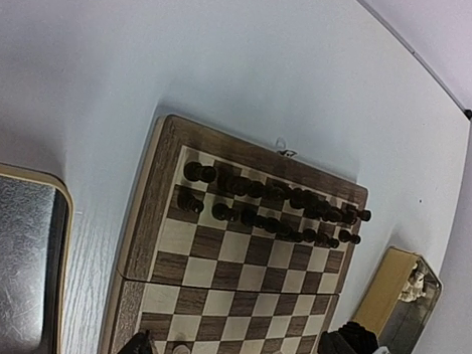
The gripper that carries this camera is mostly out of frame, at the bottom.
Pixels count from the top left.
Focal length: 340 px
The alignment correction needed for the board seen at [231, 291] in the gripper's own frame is 0.01 m to the left and 0.16 m down.
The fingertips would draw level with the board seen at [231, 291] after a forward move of 0.19 m.
